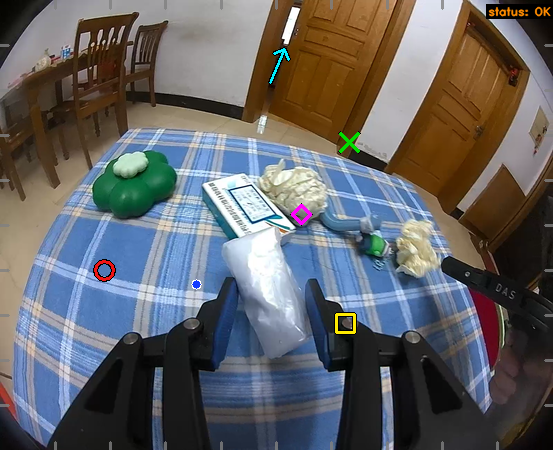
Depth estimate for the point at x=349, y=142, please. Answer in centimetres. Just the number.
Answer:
159.6
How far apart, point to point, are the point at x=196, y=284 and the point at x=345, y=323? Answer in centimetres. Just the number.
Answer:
11.6
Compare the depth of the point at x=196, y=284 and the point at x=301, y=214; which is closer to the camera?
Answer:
point at x=196, y=284
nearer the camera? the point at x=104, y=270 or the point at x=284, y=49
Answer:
point at x=104, y=270
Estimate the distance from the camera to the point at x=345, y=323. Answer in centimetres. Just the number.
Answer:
7.3
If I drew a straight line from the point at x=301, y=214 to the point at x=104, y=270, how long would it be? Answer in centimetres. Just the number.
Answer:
18.0
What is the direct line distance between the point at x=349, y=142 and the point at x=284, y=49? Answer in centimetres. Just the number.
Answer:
117.7
